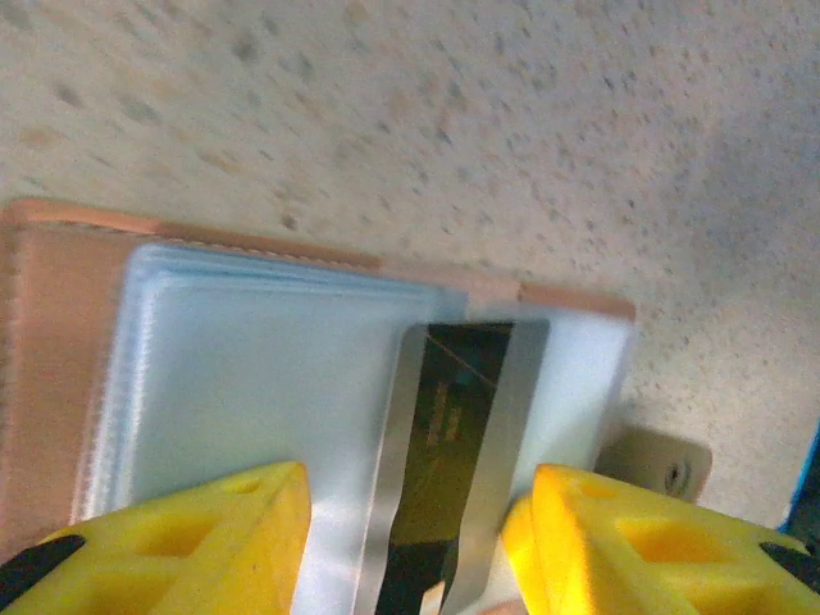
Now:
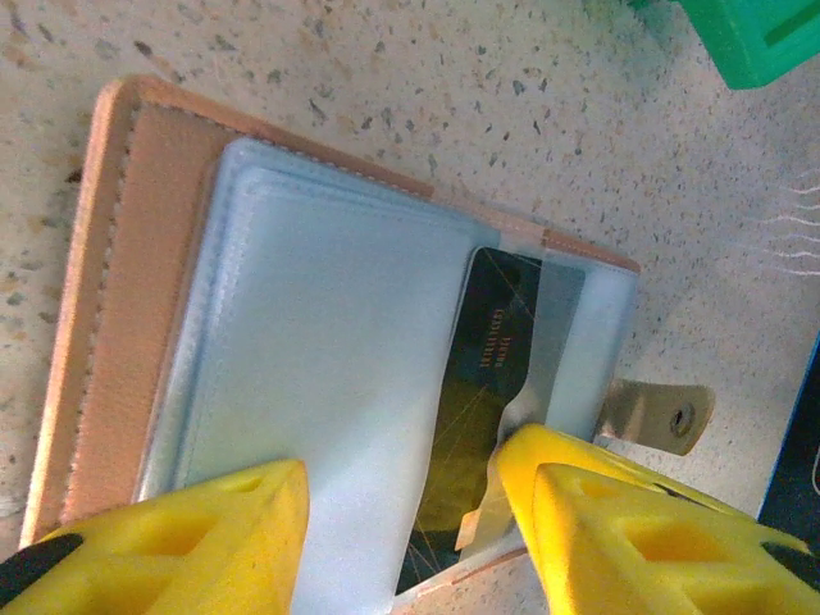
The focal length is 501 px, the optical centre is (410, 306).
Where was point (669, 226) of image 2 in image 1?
[630, 67]
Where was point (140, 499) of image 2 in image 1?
moved
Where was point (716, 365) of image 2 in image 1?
[735, 267]
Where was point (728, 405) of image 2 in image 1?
[758, 317]
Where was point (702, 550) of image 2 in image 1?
on the gripper
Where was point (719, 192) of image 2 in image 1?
[715, 21]
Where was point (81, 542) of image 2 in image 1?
on the gripper
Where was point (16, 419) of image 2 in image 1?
out of view
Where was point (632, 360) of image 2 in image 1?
[592, 261]
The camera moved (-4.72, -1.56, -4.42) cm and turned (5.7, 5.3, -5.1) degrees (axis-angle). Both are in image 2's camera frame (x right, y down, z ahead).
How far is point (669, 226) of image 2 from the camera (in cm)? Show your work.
Match in image 1: (630, 67)
Lens distortion: small
Without the rotation = (630, 67) rotated by (-5.7, -5.3, 5.1) degrees = (586, 149)
Shift in x = 586 - 669 = -83 px
Pixels from centre = 586 - 410 = 176 px
Depth = (focal length * move right - pixels from centre * move ahead) / shift = (501 * (-4.72) - 176 * (-4.42)) / (-83) = (-2364.72 - (-777.92)) / (-83) = -1586.8 / (-83) = 19.1 cm
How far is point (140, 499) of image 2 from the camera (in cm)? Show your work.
Match in image 1: it moved, so can't triangulate
Depth by eye: about 7.6 cm
